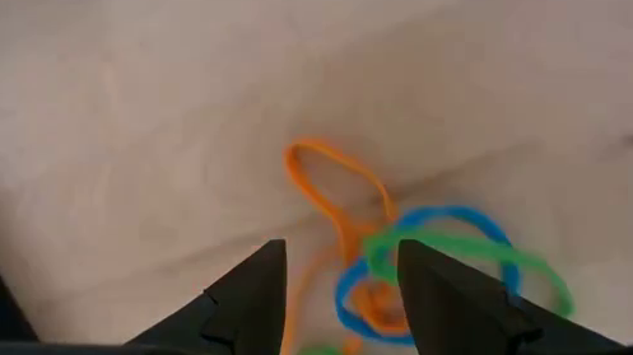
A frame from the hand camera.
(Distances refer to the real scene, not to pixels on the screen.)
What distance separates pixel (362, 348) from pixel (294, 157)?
About 7.7 centimetres.
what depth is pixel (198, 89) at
About 13.8 centimetres.
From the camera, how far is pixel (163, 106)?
About 14.0 centimetres.
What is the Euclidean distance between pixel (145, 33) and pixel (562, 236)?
About 15.4 centimetres.
